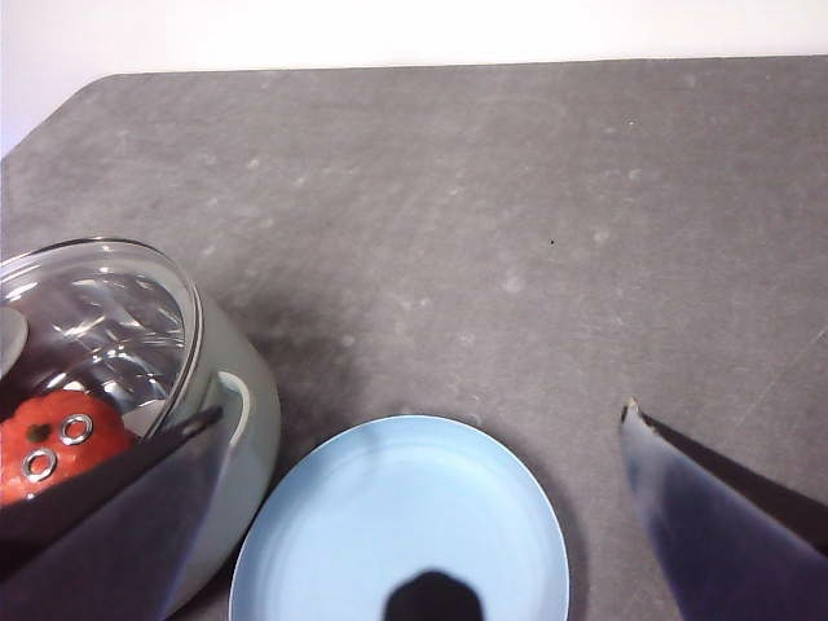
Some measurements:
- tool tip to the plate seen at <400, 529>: 27.1 centimetres
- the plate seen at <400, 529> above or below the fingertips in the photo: Below
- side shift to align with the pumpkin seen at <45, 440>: Left: 22.2 centimetres
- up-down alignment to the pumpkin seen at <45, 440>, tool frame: Down: 12.4 centimetres
